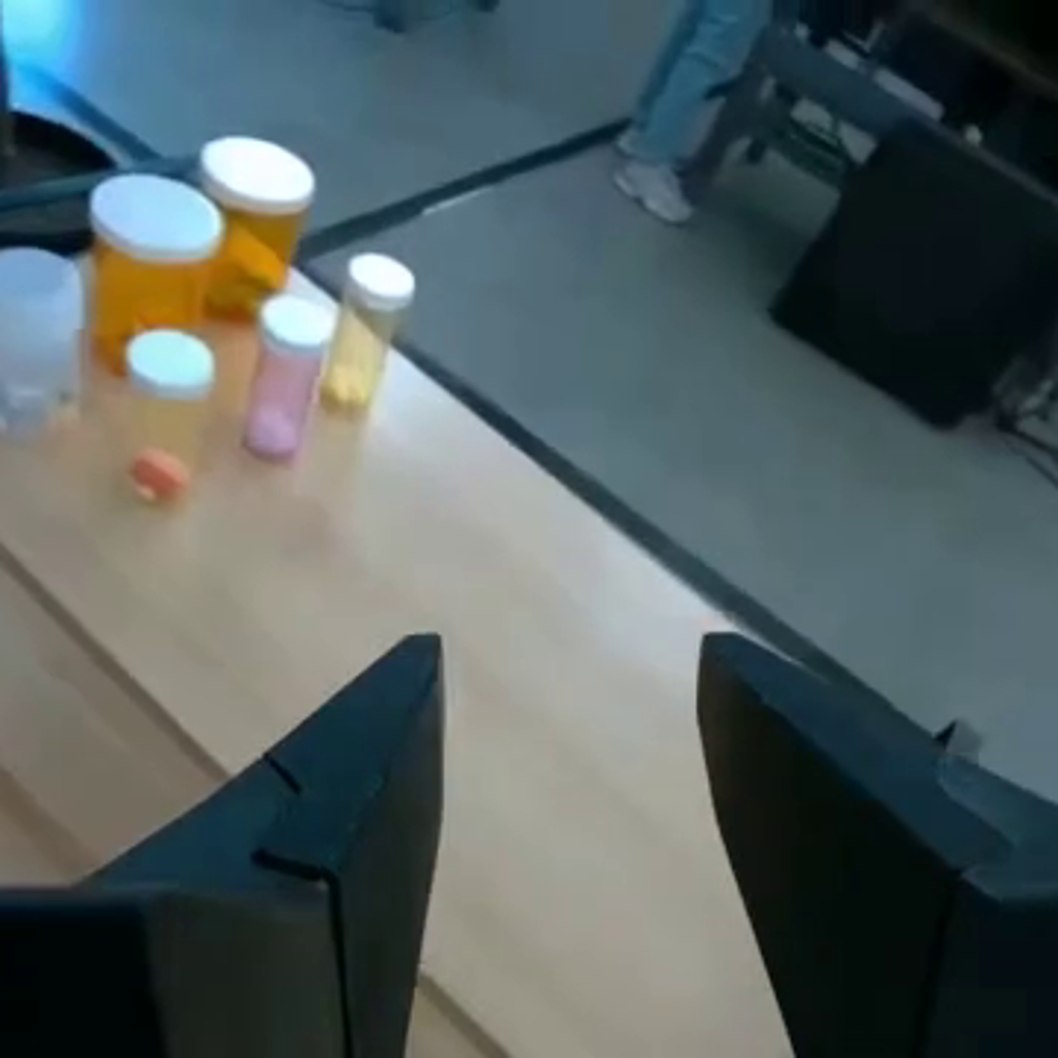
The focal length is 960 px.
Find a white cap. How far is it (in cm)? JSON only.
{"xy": [151, 216], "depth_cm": 34.0}
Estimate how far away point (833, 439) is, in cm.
236.2
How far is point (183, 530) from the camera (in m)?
0.34
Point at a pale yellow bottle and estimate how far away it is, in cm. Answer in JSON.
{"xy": [380, 289], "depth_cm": 36.5}
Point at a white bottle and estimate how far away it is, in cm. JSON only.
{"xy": [27, 283], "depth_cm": 30.4}
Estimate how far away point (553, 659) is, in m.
0.35
